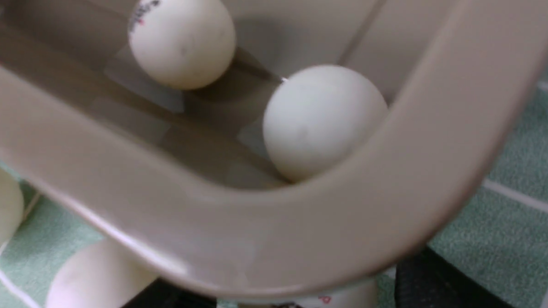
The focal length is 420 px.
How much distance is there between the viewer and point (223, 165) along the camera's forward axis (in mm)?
166

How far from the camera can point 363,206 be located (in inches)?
2.75

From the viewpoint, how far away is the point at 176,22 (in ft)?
0.469

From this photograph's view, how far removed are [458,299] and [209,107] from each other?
12.7cm

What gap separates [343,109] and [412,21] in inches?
2.93

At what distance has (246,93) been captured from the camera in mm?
177

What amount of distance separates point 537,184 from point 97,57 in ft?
0.640

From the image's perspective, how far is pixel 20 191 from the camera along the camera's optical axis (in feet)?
0.602

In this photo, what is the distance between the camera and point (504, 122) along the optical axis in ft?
0.229

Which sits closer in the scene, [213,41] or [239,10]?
[213,41]

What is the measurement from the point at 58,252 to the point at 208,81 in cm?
9.9

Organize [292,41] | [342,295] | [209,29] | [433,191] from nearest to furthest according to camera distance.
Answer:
[433,191], [342,295], [209,29], [292,41]

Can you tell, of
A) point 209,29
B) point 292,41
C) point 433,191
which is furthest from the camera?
point 292,41

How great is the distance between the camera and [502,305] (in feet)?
0.262

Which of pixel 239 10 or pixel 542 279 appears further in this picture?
pixel 239 10

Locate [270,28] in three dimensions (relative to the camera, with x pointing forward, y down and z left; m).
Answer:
(0.186, -0.055, 0.001)

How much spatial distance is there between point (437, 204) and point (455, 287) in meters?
0.030

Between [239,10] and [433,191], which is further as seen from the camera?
[239,10]

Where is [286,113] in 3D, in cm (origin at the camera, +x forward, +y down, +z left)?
(11.9, -1.2, -0.4)

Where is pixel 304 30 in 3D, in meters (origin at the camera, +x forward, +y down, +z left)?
(0.180, -0.053, -0.013)

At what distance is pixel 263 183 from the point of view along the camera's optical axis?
157mm

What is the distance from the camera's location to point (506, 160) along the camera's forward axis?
0.136 m
